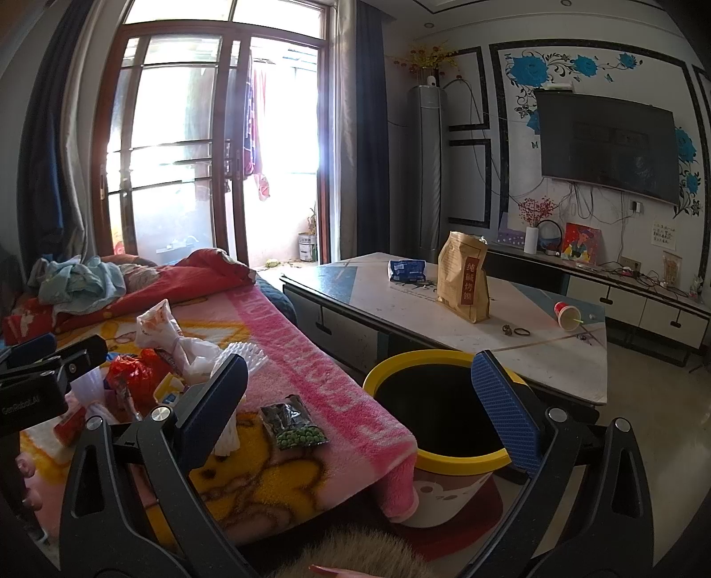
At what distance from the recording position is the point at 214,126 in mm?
1401

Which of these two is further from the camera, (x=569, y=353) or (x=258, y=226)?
(x=258, y=226)

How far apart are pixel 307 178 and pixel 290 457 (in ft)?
9.505

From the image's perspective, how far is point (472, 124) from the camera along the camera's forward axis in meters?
2.004

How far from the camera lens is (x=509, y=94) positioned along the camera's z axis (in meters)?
1.656

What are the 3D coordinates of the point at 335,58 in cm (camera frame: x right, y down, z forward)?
(-15.8, -181.0, 165.0)

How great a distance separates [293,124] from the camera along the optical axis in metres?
2.354

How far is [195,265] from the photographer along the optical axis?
69.6cm

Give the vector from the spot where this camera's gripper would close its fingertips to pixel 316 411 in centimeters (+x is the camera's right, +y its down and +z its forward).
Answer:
(-4.4, 10.4, 14.8)

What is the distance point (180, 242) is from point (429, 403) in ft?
5.723

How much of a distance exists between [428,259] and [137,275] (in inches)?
85.13

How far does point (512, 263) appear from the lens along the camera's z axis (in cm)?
169.6

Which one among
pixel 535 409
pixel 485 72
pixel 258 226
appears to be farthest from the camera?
pixel 258 226

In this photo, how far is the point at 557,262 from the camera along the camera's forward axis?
4.908ft

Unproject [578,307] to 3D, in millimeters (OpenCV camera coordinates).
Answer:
(879, 95, 811)

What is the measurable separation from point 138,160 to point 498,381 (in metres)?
1.927

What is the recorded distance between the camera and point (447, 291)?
83.8 centimetres

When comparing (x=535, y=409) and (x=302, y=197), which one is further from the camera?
(x=302, y=197)

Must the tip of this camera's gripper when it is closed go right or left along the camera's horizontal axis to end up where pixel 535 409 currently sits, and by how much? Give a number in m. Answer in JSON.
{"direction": "right", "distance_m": 0.055}

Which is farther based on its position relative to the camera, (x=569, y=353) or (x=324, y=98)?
(x=324, y=98)

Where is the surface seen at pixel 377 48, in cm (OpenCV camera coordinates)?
(19.7, -201.4, 170.1)

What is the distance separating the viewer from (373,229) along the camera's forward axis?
216.5cm

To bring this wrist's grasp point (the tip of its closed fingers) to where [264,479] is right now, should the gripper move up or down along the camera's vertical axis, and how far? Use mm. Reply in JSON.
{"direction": "down", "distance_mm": 135}

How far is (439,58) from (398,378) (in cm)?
282.4

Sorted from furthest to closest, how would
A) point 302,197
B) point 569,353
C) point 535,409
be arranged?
1. point 302,197
2. point 569,353
3. point 535,409

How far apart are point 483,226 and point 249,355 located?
238.2cm

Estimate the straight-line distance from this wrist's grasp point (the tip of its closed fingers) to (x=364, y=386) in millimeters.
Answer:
276
